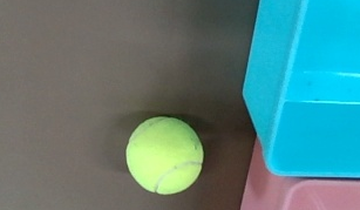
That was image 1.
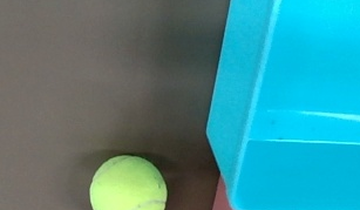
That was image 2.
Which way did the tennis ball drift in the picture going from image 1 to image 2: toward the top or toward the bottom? Toward the bottom
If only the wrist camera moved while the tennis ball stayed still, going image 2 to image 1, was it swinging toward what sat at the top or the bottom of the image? The bottom
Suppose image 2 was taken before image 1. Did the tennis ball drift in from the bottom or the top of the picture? The bottom
